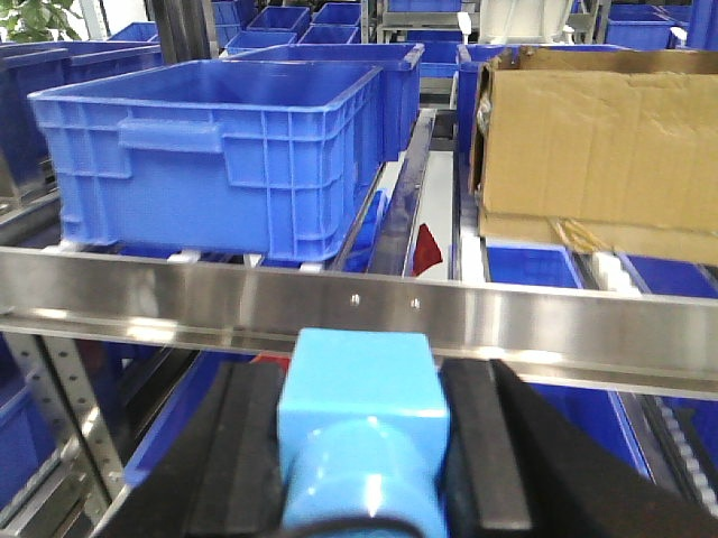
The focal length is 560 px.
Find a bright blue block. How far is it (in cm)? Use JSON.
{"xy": [362, 417], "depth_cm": 9.5}
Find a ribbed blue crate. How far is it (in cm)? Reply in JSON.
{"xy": [198, 156], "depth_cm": 57.9}
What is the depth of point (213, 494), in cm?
7.8
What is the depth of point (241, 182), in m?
0.579
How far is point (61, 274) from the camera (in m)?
0.587
